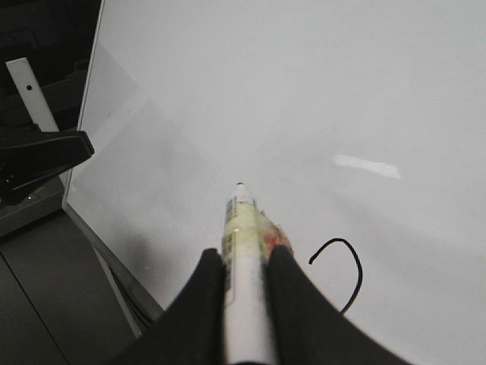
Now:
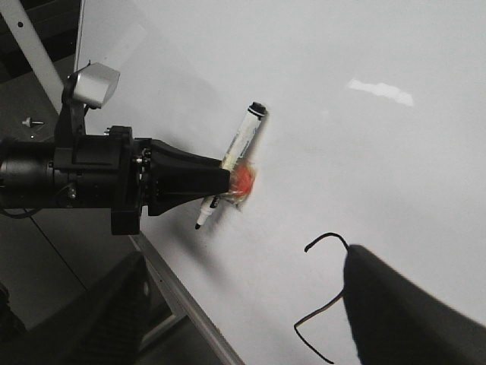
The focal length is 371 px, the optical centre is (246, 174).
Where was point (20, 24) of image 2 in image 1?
[29, 87]
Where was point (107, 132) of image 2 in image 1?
moved
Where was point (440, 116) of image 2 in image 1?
[430, 109]
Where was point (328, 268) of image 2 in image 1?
[334, 276]
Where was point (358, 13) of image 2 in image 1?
[347, 35]
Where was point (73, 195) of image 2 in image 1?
moved
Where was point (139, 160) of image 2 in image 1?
moved
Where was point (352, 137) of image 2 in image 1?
[350, 142]
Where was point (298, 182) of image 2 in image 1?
[299, 194]
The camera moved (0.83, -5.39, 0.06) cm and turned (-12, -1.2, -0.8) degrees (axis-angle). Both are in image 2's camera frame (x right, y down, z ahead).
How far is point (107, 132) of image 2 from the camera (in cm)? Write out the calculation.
Match in image 1: it moved, so can't triangulate
Depth by eye ~ 31.9 cm
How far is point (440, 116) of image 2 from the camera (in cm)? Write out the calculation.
Match in image 1: (430, 109)
Lens distortion: small
Without the rotation = (430, 109) rotated by (12, 1.2, 0.8) degrees = (453, 26)
Disparity in y = 26 - 116 = -90 px
Pixels from centre = 26 - 174 = -148 px
Depth = (focal length * move down - pixels from centre * move ahead) / disparity = (371 * (-5.39) - (-148) * 0.06) / (-90) = (-1999.69 - (-8.88)) / (-90) = -1990.81 / (-90) = 22.1 cm
